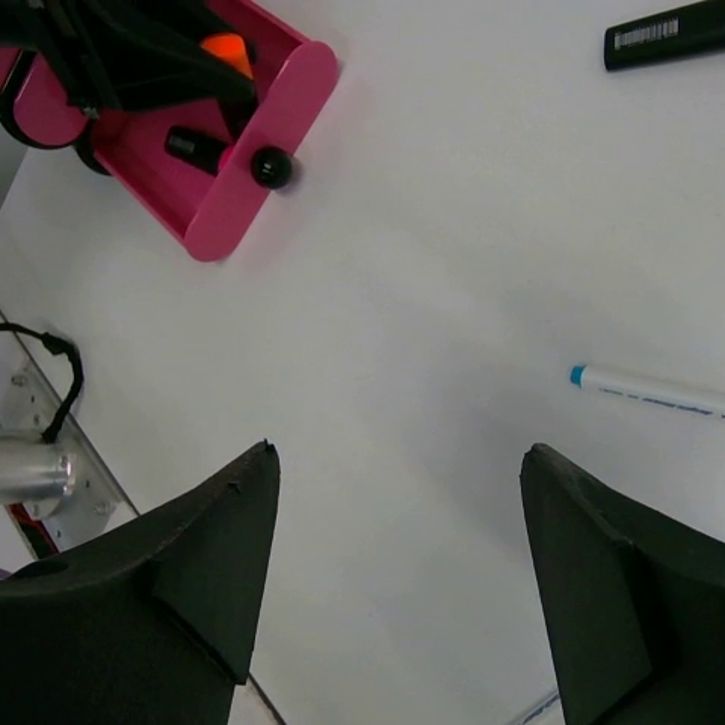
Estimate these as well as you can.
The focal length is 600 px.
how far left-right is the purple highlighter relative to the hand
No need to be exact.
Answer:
6 in to the right, roughly.
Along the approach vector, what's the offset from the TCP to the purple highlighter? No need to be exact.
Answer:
About 10 in.
